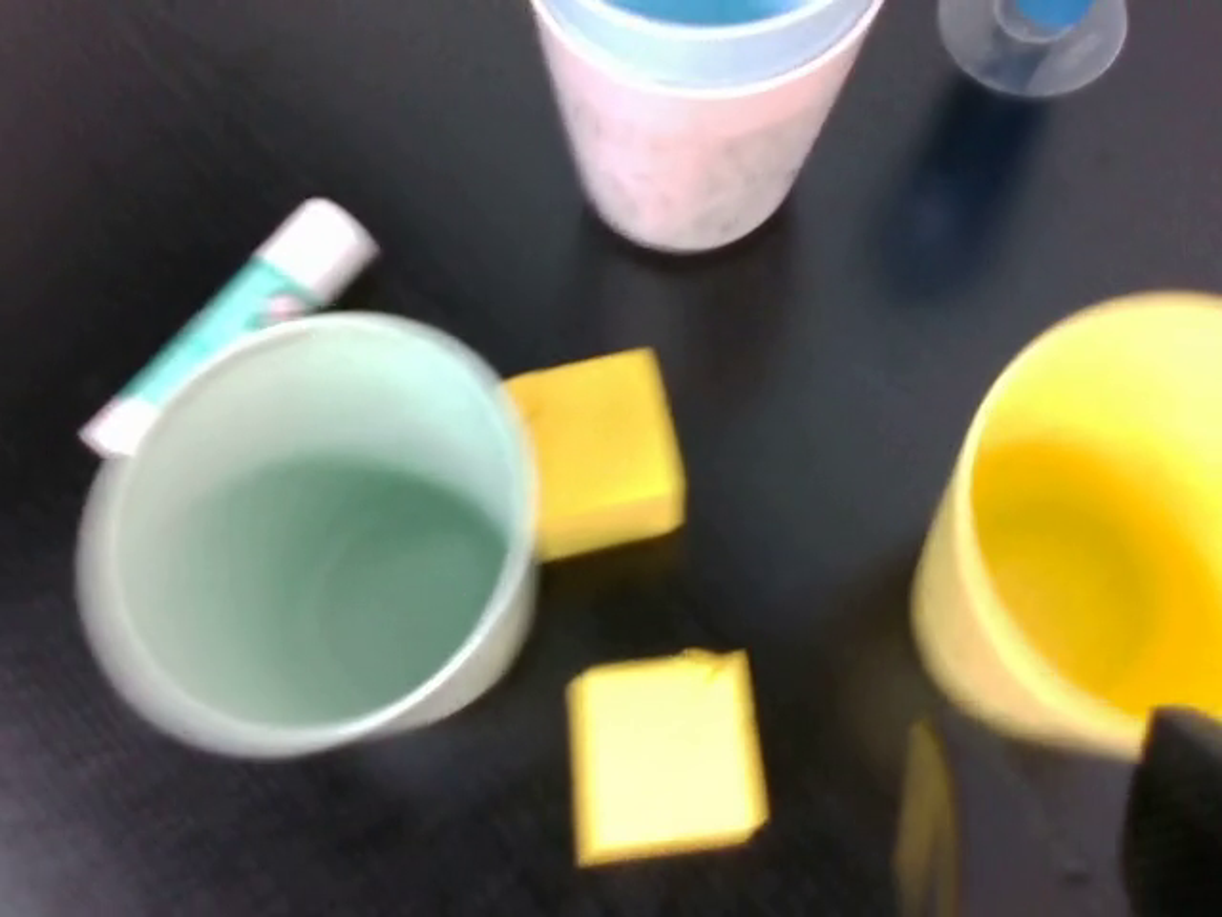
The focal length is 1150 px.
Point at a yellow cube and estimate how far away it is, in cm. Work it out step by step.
Pixel: (596, 415)
Endpoints: (578, 364), (618, 543)
Span in the image = √((618 - 578)² + (543 - 364)²) = 183 px
Actual span ≈ 4.7 cm
Distance = focal length · actual span / span in the image = 1150 · 4.7 / 183 = 29.5 cm
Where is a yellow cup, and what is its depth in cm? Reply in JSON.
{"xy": [1066, 593], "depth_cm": 29.8}
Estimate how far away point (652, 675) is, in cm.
25.8
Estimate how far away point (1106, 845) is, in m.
0.277
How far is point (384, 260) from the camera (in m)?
0.336
